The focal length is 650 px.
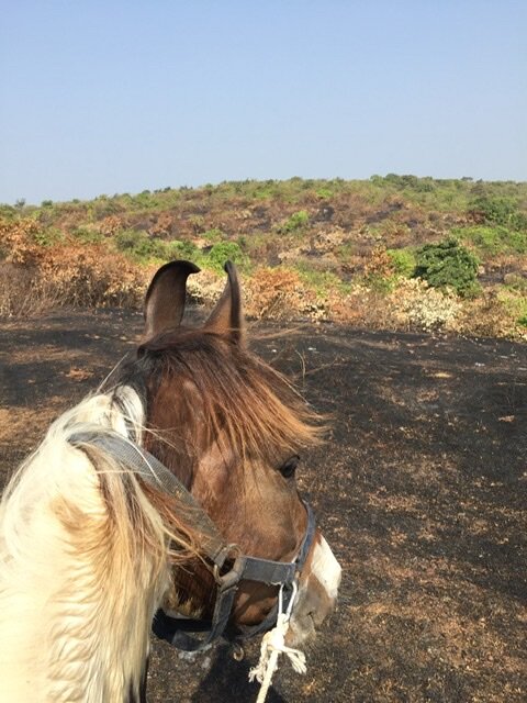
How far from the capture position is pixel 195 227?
32.6 meters

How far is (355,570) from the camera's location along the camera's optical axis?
405 centimetres

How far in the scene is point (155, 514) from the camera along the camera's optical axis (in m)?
1.09

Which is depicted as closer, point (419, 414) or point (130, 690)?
point (130, 690)

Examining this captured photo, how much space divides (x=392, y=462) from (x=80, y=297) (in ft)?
29.4

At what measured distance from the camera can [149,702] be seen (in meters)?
2.88

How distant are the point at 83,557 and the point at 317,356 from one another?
768cm

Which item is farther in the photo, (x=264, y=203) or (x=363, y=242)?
(x=264, y=203)

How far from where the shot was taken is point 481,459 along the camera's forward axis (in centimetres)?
588

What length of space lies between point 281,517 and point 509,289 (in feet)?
53.4

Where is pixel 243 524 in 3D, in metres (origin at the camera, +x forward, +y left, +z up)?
(1.31, 0.04, -0.35)

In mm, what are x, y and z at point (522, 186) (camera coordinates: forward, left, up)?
(47531, -18837, 12038)

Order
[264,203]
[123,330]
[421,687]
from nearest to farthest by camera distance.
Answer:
[421,687]
[123,330]
[264,203]

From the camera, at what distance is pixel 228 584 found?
130cm

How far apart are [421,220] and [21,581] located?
102 ft

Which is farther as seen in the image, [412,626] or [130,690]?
[412,626]

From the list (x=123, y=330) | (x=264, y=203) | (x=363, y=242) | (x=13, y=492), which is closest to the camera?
(x=13, y=492)

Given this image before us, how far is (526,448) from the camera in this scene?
237 inches

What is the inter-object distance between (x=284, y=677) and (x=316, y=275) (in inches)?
670

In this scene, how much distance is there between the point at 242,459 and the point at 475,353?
9.31m

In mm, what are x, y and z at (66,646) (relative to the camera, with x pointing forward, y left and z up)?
(996, 301, -450)

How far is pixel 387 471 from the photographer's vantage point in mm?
5652

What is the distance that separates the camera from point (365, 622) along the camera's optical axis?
11.5 feet
